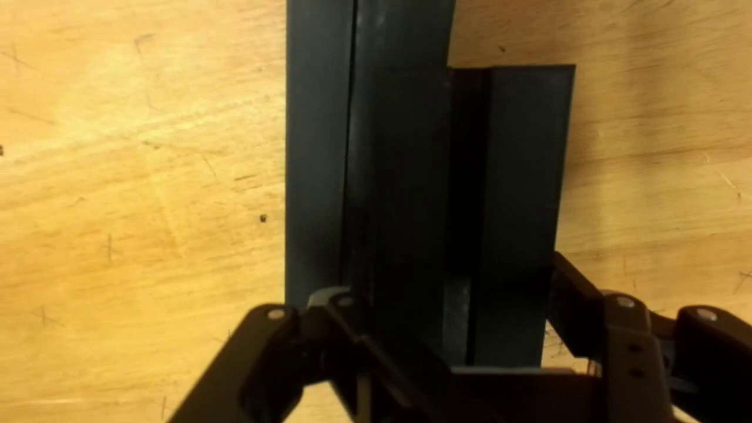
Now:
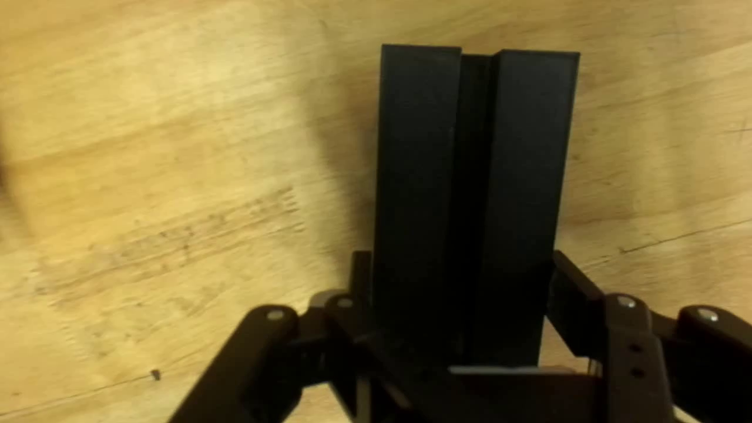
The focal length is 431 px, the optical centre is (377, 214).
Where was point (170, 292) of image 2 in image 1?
hidden
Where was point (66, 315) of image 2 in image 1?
hidden
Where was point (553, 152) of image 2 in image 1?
moved
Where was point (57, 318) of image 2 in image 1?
hidden
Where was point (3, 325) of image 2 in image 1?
hidden
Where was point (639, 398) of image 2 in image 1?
on the gripper
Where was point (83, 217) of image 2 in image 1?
hidden
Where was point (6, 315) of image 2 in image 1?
hidden
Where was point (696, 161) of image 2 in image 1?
out of view
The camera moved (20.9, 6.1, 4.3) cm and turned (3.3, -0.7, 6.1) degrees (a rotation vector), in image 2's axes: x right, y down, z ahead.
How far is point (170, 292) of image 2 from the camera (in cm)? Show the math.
Same point in image 1: hidden, so can't triangulate
Depth by eye ≈ 20.6 cm
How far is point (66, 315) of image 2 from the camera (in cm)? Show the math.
Same point in image 1: hidden, so can't triangulate
Depth by eye ≈ 21.0 cm
